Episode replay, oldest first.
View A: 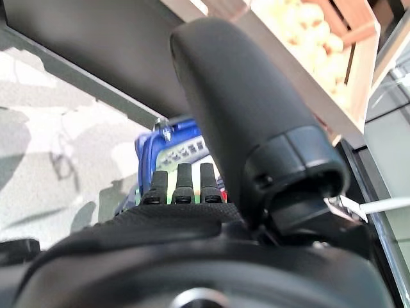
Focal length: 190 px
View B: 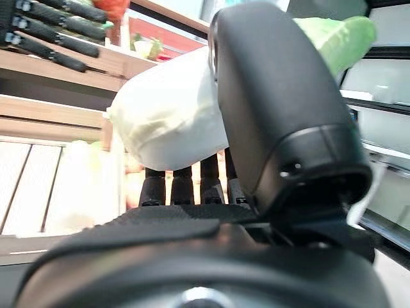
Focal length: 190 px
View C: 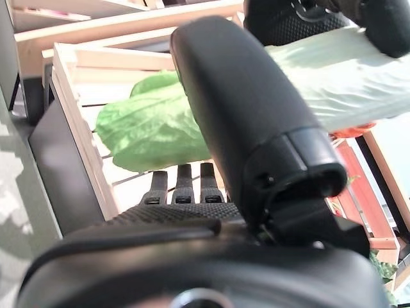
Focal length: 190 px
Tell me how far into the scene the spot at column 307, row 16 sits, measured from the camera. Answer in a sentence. I'd say 19.2 cm.
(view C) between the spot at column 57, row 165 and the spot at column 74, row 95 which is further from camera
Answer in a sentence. The spot at column 57, row 165 is the more distant one.
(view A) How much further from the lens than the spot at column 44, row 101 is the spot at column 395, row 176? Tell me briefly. By about 73.9 cm.
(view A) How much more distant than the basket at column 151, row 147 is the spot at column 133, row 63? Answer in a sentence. I'd say 26.7 cm.
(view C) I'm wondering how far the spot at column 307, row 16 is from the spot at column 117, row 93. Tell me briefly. About 51.7 cm, straight-line.
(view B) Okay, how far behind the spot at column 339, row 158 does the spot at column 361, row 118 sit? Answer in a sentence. The spot at column 361, row 118 is 156.8 cm farther back.
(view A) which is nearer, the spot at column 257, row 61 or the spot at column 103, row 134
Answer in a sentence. The spot at column 257, row 61 sits closer.
